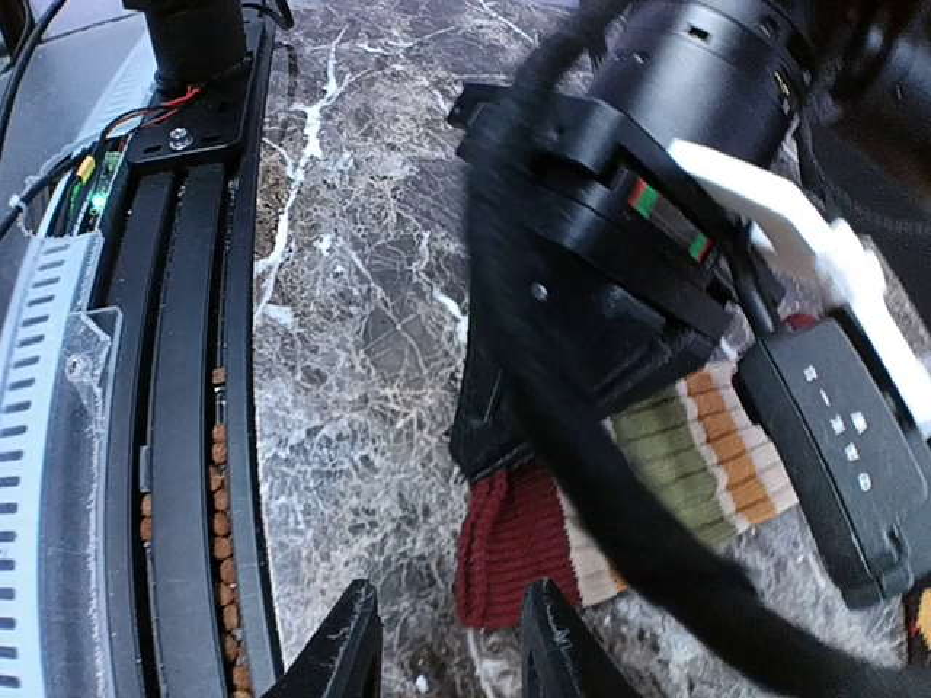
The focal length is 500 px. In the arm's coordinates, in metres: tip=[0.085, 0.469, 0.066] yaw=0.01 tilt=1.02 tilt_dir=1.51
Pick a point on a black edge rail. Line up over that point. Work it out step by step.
Black edge rail: pixel (192, 669)
Going straight down, the gripper lands at: (433, 614)
Error right in the image ~ -0.076 m
Error up in the image ~ -0.026 m
Image right, in the arm's axes = (cos(yaw), sin(yaw)) = (cos(0.01), sin(0.01)) = (1.000, 0.010)
Image up, in the arm's axes = (-sin(yaw), cos(yaw)) = (-0.010, 1.000)
Move = error right * image right + error up * image up = -0.076 * (1.000, 0.010) + (-0.026) * (-0.010, 1.000) = (-0.076, -0.027) m
New position = tip + move = (0.085, 0.469) + (-0.076, -0.027) = (0.009, 0.442) m
Length of the move = sqrt((-0.076)**2 + (-0.027)**2) = 0.081 m
Lined up before the move (within 0.02 m)? 0.081 >= 0.02, so no
